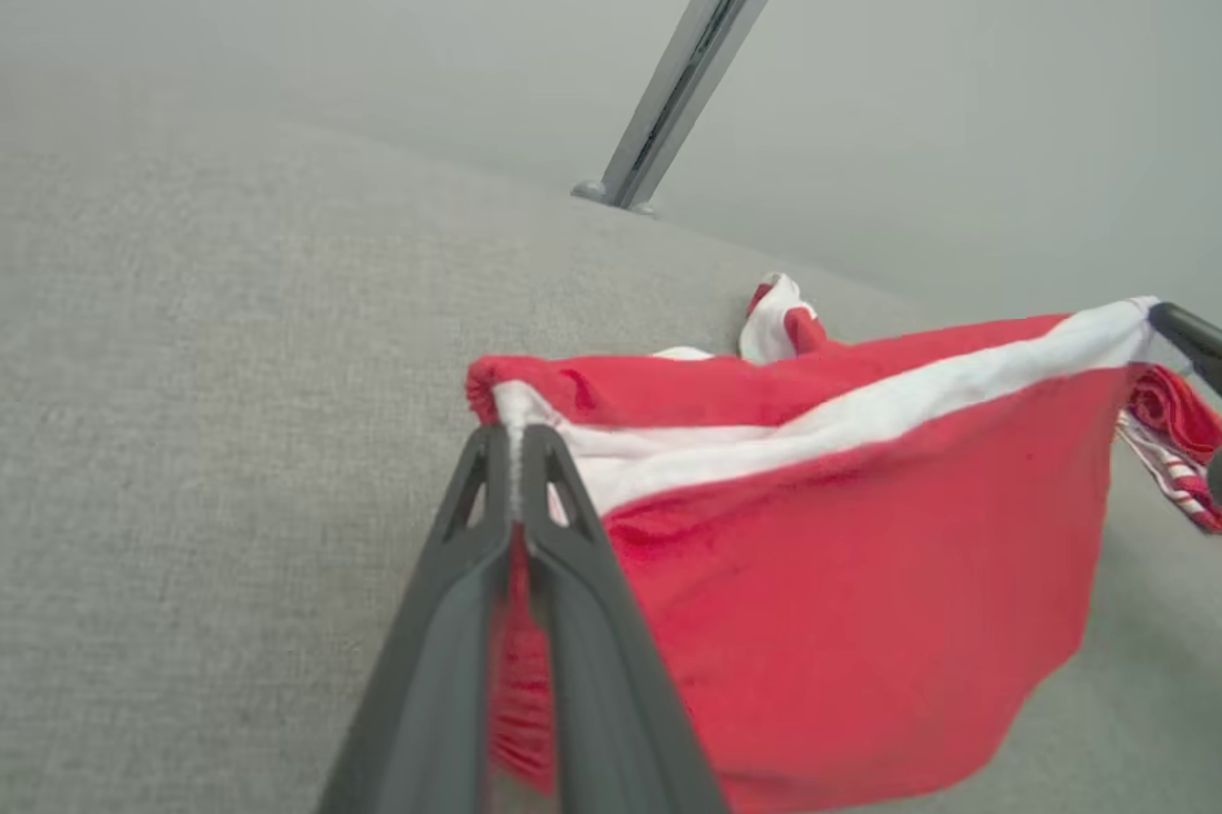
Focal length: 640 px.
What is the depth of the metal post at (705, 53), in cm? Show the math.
Physical size ≈ 6.5 cm
Endpoints: (673, 35), (728, 66)
Size in pixels = √((728 - 673)² + (66 - 35)²) = 63 px
Depth = focal length · physical size / size in pixels = 640 · 6.5 / 63 = 66.0 cm
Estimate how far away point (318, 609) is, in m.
0.170
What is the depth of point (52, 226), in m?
0.230
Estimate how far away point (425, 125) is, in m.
0.669
